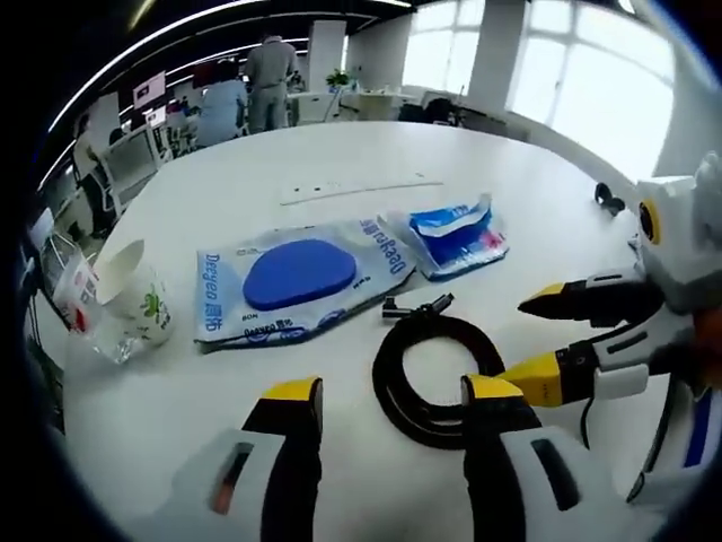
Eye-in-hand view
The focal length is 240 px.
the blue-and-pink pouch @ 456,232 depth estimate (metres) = 0.252
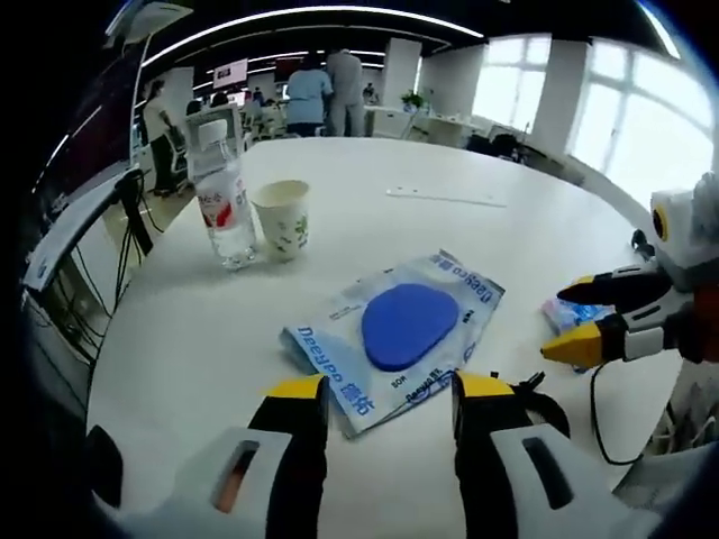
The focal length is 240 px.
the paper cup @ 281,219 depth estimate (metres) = 0.233
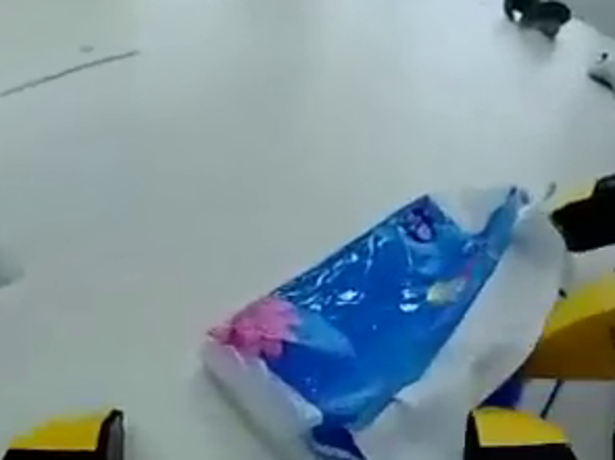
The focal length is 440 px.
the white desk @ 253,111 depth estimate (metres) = 0.288
